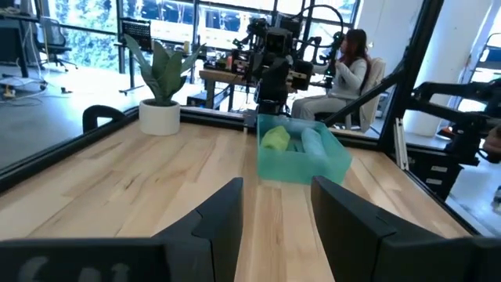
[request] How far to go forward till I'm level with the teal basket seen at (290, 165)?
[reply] 0.344 m
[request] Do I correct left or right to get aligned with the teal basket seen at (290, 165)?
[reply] Right
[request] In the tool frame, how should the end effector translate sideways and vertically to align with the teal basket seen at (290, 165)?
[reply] Right: 0.059 m, down: 0.149 m
